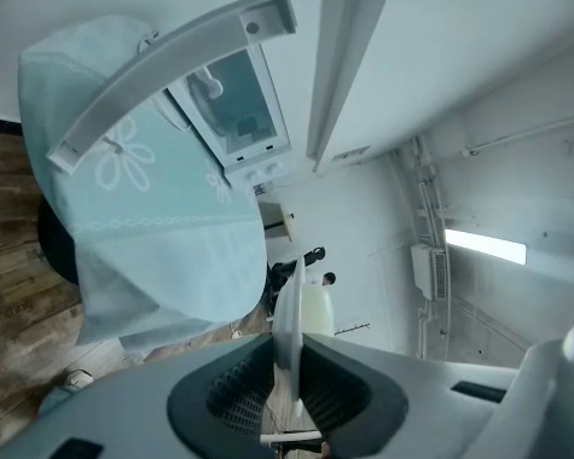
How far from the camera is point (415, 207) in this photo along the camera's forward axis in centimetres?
327.8

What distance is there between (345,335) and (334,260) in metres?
1.641

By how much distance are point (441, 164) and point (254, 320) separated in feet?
11.712

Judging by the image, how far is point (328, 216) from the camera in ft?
11.215

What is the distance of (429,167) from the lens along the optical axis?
8.322 feet

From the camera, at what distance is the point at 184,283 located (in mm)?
292

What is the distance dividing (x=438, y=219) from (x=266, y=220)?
3.126 meters

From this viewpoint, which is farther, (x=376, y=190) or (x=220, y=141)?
(x=376, y=190)

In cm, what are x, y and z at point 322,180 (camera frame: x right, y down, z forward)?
(66.7, -93.8, 343.0)

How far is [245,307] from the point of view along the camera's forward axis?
0.497 meters

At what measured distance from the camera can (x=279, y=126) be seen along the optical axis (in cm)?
53.7

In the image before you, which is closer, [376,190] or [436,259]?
[436,259]

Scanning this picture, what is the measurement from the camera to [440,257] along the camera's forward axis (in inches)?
101.74

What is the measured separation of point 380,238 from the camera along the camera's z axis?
3399 mm

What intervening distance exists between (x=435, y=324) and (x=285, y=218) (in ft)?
12.328

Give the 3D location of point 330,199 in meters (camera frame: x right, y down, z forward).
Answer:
(0.823, -0.567, 3.423)

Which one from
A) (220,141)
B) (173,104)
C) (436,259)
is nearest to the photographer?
(173,104)

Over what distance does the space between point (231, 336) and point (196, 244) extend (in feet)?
5.380

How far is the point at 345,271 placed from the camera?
3.397 meters

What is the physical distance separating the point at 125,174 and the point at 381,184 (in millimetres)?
3933

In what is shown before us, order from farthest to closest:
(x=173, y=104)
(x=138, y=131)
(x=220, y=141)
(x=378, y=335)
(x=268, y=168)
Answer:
(x=378, y=335)
(x=268, y=168)
(x=220, y=141)
(x=173, y=104)
(x=138, y=131)

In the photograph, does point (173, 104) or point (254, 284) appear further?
point (254, 284)

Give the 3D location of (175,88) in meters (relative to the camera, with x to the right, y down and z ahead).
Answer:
(-0.275, -0.363, 0.360)
